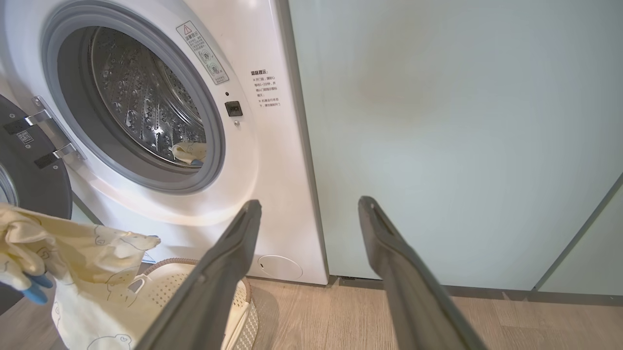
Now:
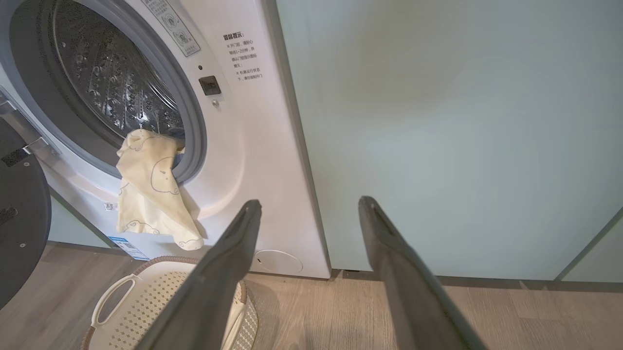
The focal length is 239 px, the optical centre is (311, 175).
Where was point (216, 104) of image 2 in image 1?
[237, 124]
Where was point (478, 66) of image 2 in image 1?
[456, 105]
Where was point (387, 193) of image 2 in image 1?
[381, 205]
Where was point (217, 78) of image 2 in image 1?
[240, 103]
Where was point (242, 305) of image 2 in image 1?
[246, 306]
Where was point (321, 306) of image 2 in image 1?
[318, 310]
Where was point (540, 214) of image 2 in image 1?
[515, 229]
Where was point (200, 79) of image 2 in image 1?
[226, 103]
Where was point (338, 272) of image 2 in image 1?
[335, 279]
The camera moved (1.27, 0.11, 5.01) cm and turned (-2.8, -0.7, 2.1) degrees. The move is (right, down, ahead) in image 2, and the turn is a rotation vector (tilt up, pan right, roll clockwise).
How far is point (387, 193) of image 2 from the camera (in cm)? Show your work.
In image 1: (381, 205)
Lens distortion: small
Corrected for the turn = (381, 205) rotated by (2.8, 0.7, -2.1) degrees = (385, 191)
Disparity in x = 385 - 387 = -2 px, too small to triangulate
Depth ≈ 33.8 cm
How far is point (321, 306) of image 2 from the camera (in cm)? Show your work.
In image 1: (318, 310)
Lens distortion: small
Corrected for the turn = (318, 310) rotated by (2.8, 0.7, -2.1) degrees = (325, 295)
Disparity in y = 295 - 306 = -11 px
Pixels from centre = 295 - 175 = 120 px
Depth = (focal length * move down - pixels from centre * move ahead) / disparity = (239 * 0.11 - 120 * 5.01) / (-11) = (26.29 - 601.2) / (-11) = -574.91 / (-11) = 52.3 cm
